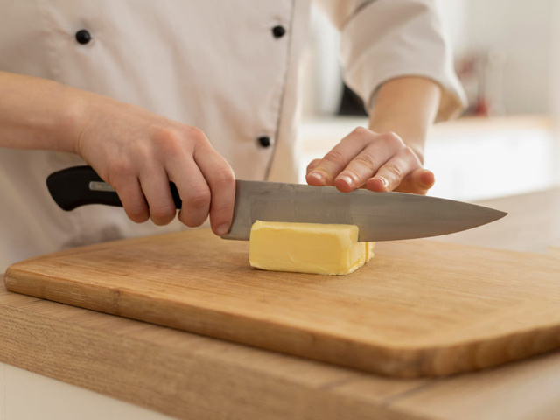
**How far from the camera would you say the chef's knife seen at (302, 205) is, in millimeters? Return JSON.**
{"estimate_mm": 744}

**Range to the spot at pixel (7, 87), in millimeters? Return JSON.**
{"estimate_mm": 748}

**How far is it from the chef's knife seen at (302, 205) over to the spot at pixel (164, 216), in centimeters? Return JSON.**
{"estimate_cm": 10.1}

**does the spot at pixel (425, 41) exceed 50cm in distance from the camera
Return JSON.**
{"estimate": true}

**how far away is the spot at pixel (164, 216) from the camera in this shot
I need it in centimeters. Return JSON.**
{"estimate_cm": 73.8}

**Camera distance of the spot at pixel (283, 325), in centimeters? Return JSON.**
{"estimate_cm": 59.0}

